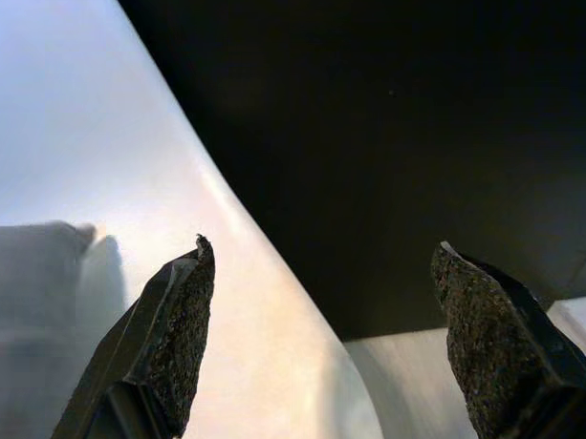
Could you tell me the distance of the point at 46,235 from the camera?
29.6 centimetres

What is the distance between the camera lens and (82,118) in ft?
1.12

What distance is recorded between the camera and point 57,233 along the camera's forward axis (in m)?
0.30

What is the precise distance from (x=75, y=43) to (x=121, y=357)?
0.33 m

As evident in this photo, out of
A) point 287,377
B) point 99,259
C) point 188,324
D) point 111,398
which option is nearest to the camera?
point 111,398

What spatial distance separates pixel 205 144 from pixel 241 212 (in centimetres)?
10.9

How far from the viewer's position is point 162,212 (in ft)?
1.12

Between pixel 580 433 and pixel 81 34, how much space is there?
38.1 centimetres

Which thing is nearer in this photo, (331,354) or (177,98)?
(331,354)

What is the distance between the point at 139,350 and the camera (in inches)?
2.79

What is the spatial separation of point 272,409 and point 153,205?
202 mm

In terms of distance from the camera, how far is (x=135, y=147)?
35.1cm

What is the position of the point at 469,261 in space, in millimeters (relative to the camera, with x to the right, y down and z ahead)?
(44, 10, 97)

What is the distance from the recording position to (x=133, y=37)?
0.32 metres

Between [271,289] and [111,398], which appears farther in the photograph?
[271,289]

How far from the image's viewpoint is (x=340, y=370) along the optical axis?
0.24m

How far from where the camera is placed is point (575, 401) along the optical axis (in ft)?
0.22

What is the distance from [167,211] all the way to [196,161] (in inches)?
2.01

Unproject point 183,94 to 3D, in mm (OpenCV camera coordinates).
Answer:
(-107, -121, 373)

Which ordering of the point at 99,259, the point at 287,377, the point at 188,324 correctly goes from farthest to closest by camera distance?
1. the point at 99,259
2. the point at 287,377
3. the point at 188,324

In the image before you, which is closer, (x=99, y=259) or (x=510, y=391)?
(x=510, y=391)

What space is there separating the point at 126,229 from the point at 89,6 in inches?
7.21

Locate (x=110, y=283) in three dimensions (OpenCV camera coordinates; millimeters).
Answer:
(-144, 51, 305)
